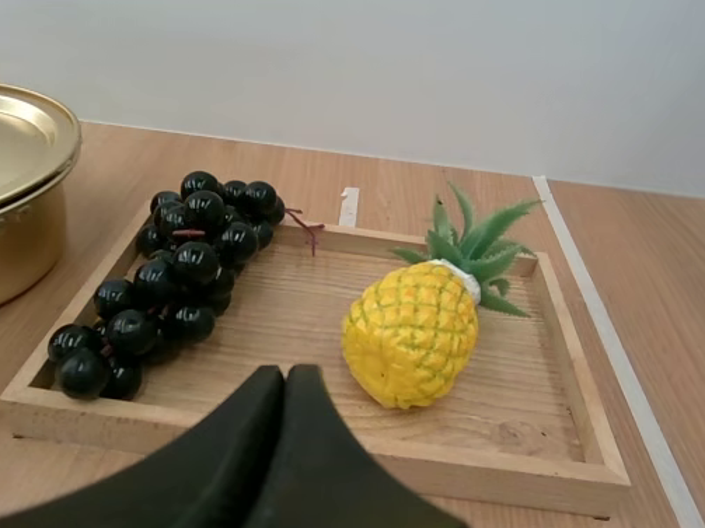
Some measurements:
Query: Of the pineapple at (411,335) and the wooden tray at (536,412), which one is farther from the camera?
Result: The wooden tray.
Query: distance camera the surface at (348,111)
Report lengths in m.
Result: It's about 0.459 m away.
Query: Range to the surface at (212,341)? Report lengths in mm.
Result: That's 283 mm.
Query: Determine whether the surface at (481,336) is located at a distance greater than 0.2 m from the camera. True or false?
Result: True.
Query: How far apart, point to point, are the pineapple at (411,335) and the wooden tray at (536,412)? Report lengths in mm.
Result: I get 88 mm.
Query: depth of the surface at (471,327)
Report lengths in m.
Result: 0.247 m.
